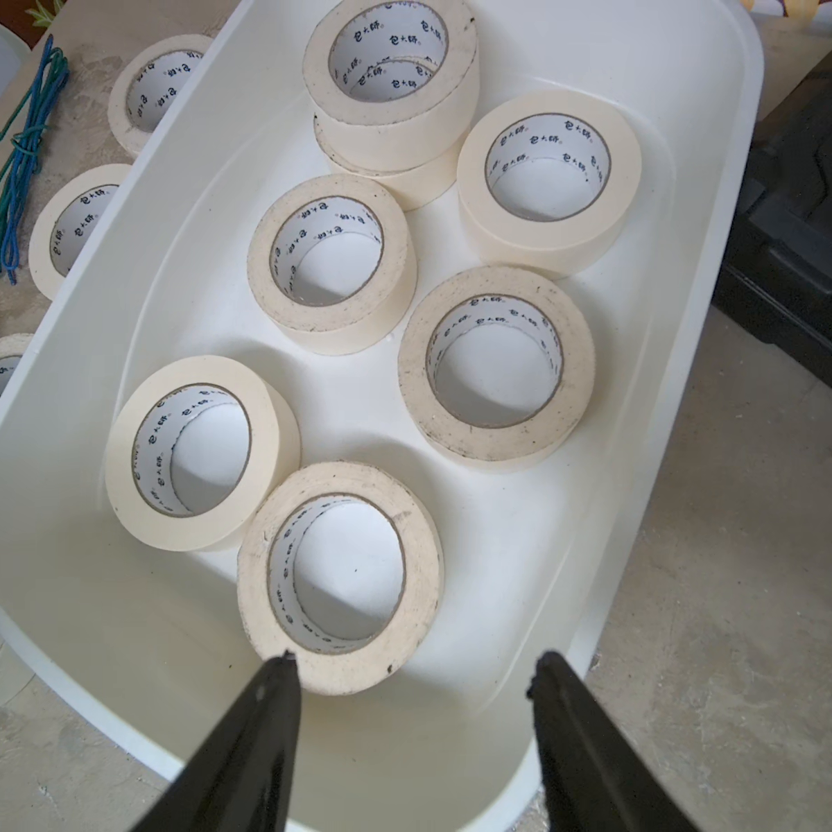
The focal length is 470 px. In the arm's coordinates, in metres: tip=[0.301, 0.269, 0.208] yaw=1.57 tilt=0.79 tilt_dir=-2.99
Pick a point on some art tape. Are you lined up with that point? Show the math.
Art tape: pixel (495, 365)
Spot straight below the gripper: (459, 616)
Error right in the image ≈ 0.028 m
Error up in the image ≈ 0.147 m
Image right, in the arm's axes = (cos(yaw), sin(yaw)) = (cos(1.57), sin(1.57)) = (0.001, 1.000)
Image up, in the arm's axes = (-sin(yaw), cos(yaw)) = (-1.000, 0.001)
Move = error right × image right + error up × image up = 0.028 × (0.001, 1.000) + 0.147 × (-1.000, 0.001) = (-0.147, 0.028) m
Goal = tip + move = (0.301, 0.269) + (-0.147, 0.028) = (0.154, 0.297) m
Length of the move = √((-0.147)² + 0.028²) = 0.150 m
Lined up (within 0.02 m)? 0.150 ≥ 0.02, so no
